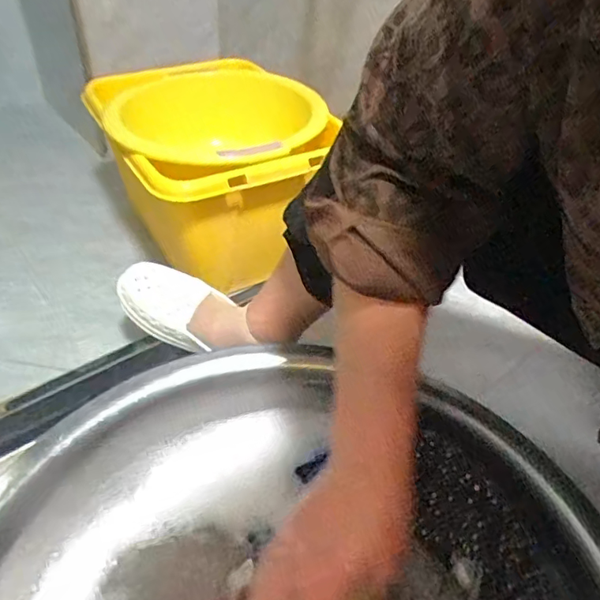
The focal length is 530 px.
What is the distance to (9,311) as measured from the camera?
2.639 feet

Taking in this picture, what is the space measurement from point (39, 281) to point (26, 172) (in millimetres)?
493

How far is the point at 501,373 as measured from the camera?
774 millimetres

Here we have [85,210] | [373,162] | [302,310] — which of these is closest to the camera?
[373,162]

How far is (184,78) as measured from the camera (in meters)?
0.856

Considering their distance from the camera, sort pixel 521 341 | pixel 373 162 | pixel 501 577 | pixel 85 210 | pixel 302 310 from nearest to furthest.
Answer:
pixel 373 162 < pixel 501 577 < pixel 302 310 < pixel 521 341 < pixel 85 210

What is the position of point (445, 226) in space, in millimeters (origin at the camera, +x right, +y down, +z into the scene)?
(96, -49, 349)

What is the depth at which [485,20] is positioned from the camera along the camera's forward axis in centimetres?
23.4

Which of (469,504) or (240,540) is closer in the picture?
(469,504)

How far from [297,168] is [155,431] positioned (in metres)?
0.389

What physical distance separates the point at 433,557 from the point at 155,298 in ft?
1.444

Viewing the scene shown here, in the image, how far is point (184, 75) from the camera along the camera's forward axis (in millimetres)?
862

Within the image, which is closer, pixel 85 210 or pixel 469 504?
pixel 469 504

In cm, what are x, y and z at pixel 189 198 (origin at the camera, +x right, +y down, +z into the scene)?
(-14.2, -13.0, 67.8)

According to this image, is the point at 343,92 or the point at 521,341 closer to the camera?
the point at 521,341

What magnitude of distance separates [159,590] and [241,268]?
1.603 ft

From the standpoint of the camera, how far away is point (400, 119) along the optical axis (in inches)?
11.99

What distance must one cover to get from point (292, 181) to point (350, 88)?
0.527 m

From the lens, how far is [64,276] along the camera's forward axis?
853 millimetres

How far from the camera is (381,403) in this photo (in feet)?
1.146

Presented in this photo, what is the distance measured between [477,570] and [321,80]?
3.060 feet

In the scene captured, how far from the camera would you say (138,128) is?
86.8 cm

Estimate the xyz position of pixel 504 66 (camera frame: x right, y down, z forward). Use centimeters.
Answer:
(9.4, -10.7, 24.2)
